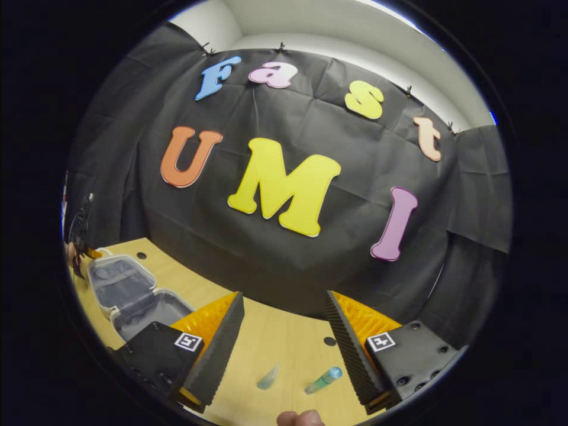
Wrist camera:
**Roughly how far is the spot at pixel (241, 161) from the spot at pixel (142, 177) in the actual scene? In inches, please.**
17.8

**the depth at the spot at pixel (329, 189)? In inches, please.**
27.7

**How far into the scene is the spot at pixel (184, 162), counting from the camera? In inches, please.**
27.9

